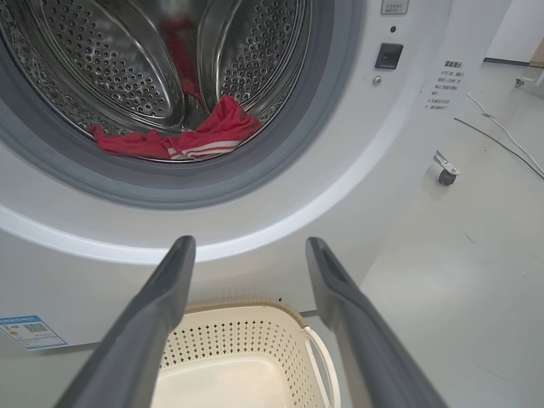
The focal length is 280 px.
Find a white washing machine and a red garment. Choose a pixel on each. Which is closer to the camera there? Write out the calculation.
White washing machine: at (58, 217), depth ≈ 27.5 cm
Red garment: at (229, 126), depth ≈ 33.1 cm
Depths: 27.5 < 33.1
Closer: white washing machine
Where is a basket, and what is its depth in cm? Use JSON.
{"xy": [237, 361], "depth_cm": 44.4}
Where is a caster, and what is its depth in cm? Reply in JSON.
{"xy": [446, 179], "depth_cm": 85.4}
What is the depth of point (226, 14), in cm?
42.3
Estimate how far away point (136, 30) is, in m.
0.472
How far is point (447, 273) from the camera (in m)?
0.622
